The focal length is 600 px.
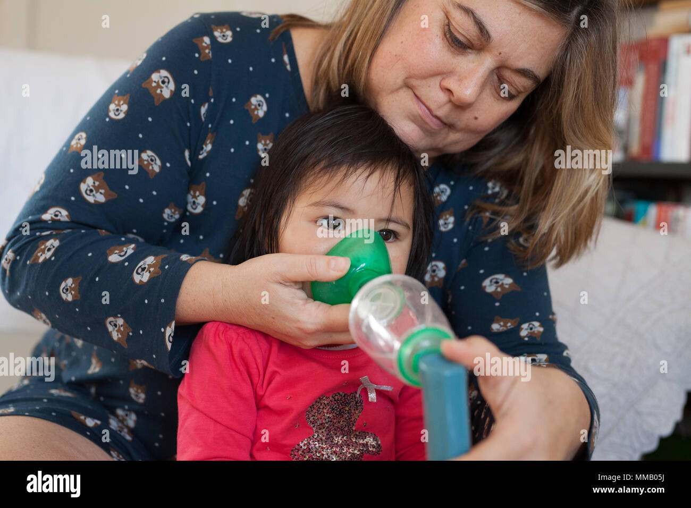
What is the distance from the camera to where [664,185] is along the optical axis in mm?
2559

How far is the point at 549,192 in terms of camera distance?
1170mm

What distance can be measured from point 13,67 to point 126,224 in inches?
34.4

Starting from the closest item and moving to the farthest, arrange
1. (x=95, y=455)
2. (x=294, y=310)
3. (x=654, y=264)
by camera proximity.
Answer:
1. (x=294, y=310)
2. (x=95, y=455)
3. (x=654, y=264)

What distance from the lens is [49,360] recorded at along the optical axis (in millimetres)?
1206

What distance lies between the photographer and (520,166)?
1.23m

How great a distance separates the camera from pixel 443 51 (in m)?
0.95

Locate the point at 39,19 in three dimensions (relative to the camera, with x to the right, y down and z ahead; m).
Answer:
(-1.15, -0.88, 2.24)

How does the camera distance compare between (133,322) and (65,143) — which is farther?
(65,143)

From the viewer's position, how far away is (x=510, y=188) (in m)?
1.24

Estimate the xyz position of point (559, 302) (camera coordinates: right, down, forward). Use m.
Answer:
(0.58, 0.13, 1.61)

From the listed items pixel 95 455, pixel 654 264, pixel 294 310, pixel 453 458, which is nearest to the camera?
pixel 453 458

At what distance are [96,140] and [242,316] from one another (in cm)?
39

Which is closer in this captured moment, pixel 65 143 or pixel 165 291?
pixel 165 291

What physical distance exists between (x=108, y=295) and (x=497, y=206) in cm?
73

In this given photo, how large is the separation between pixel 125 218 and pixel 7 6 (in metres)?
1.72

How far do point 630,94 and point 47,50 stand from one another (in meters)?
2.06

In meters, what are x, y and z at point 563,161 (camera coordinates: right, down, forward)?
(0.42, -0.18, 1.16)

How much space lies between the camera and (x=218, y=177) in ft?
3.44

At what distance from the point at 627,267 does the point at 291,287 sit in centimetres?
121

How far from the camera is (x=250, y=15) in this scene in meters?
1.15

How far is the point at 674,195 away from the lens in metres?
2.53
